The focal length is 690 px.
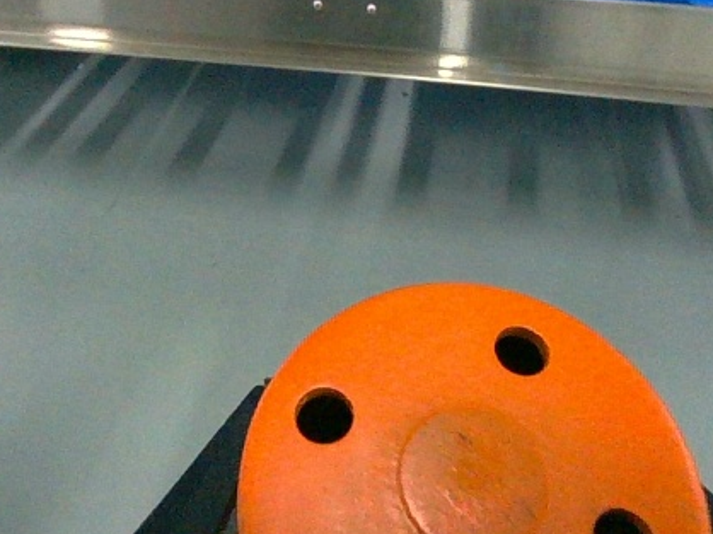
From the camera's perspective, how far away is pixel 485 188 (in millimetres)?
1029

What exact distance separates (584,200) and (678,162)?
0.622 feet

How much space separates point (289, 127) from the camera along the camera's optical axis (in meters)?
1.14

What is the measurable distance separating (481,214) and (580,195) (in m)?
0.16

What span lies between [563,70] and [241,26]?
1.122 feet

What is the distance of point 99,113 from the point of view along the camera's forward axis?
1174 mm

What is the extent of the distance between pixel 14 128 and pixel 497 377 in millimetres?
1254

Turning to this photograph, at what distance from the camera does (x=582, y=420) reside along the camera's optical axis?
0.07m

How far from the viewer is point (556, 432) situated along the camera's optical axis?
0.07 m

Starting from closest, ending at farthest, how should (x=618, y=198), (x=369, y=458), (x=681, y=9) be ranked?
(x=369, y=458)
(x=681, y=9)
(x=618, y=198)

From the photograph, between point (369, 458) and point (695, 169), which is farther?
point (695, 169)

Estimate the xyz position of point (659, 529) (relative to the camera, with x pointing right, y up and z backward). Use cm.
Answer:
(2.9, -2.5, -6.7)

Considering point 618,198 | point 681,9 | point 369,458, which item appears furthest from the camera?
point 618,198

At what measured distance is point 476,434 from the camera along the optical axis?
69 mm

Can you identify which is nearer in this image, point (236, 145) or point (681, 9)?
point (681, 9)

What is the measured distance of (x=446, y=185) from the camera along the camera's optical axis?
40.67 inches

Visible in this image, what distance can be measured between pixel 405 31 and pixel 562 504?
0.69m

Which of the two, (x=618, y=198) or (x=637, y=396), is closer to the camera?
(x=637, y=396)

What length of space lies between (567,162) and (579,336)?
1057 millimetres

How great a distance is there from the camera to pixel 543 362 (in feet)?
0.24

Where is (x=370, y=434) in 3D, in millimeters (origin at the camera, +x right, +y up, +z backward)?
(1, -17, -69)

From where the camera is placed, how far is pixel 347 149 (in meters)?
1.10

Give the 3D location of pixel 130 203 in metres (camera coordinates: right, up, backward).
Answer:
(-0.336, 0.094, -1.008)
